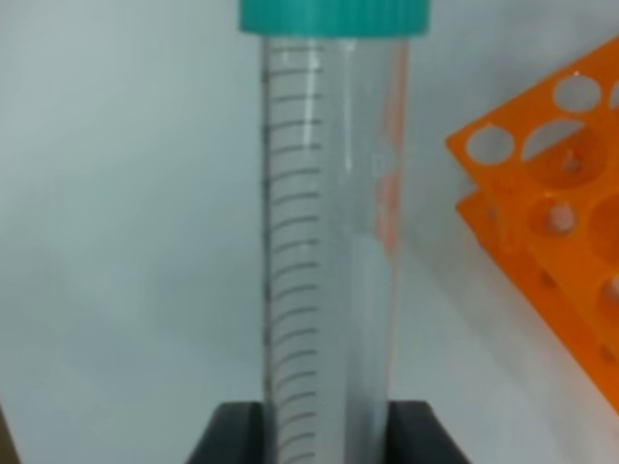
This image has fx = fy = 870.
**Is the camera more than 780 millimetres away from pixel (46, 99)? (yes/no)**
No

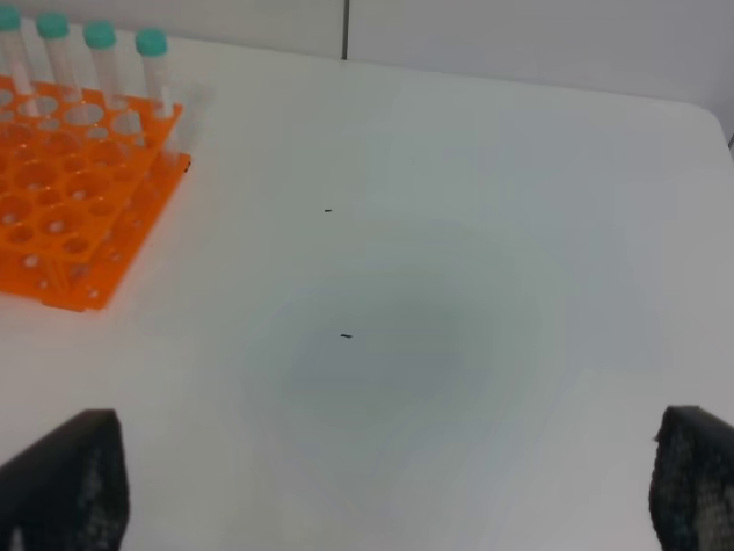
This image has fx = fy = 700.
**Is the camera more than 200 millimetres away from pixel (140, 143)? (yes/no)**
Yes

